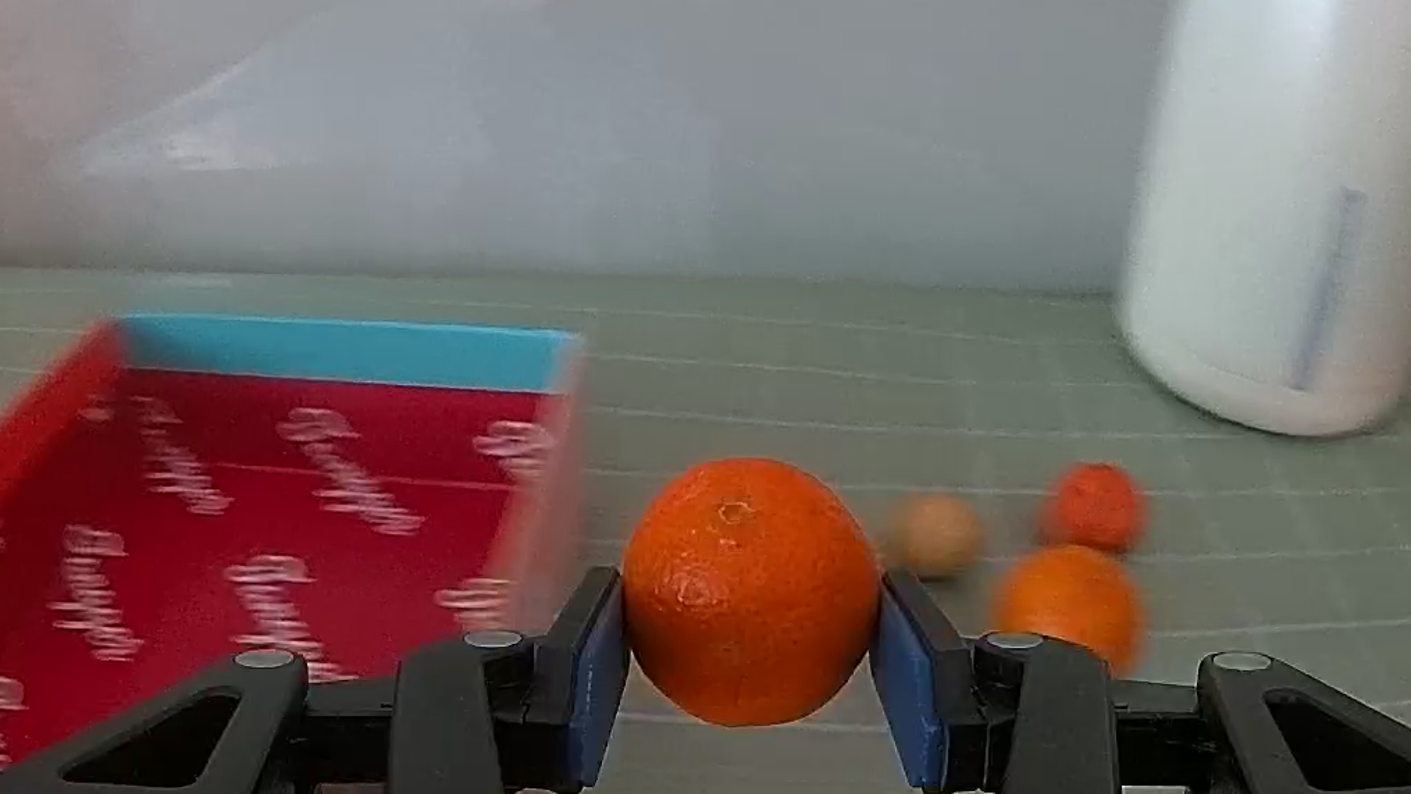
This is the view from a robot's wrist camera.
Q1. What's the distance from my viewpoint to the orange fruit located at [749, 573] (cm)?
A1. 11.7 centimetres.

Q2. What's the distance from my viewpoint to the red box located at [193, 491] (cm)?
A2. 31.2 centimetres.

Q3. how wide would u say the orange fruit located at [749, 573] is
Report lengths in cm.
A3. 3.1 centimetres.

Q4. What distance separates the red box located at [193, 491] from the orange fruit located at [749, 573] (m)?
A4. 0.271 metres.

